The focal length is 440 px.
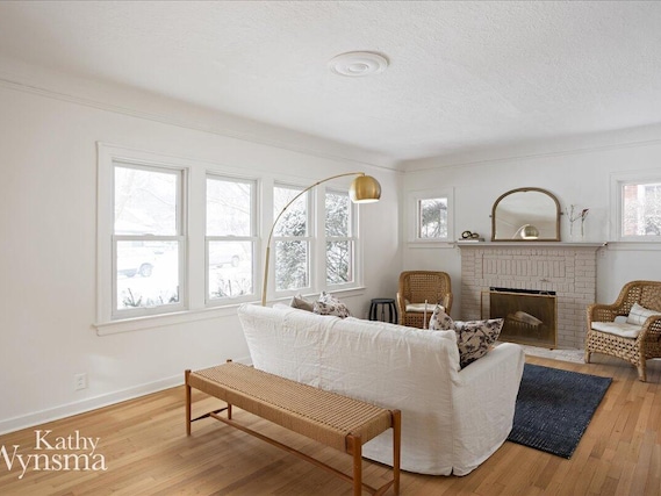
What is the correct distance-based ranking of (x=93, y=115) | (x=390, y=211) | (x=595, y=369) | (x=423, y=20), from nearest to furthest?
1. (x=423, y=20)
2. (x=93, y=115)
3. (x=595, y=369)
4. (x=390, y=211)

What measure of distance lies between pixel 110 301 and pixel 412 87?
9.67 feet

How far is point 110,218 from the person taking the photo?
3512 millimetres

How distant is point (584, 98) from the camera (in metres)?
3.66

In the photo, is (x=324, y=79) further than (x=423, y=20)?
Yes

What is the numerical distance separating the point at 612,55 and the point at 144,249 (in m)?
3.81

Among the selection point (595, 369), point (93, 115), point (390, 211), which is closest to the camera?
point (93, 115)

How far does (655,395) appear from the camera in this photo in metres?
3.56

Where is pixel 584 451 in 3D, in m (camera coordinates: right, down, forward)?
(1.57, 1.26, 2.65)

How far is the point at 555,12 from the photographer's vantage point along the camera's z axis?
2285 millimetres

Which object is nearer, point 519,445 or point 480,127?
point 519,445

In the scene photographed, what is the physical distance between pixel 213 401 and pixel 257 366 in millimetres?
547

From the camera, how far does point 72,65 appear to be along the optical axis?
3.07 m

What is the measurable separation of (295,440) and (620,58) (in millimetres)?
3313

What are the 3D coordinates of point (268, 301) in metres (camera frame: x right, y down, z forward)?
(-0.66, 0.58, 4.74)

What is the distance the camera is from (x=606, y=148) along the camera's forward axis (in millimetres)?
4974

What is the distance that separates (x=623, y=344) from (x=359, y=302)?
120 inches

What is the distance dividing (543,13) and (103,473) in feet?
11.4

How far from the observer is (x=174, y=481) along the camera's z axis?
2.37 meters

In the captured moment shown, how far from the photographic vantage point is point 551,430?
293 centimetres

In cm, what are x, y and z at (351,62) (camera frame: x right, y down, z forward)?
(14, -125, 293)

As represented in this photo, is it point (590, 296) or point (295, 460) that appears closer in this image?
point (295, 460)

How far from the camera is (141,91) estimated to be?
141 inches
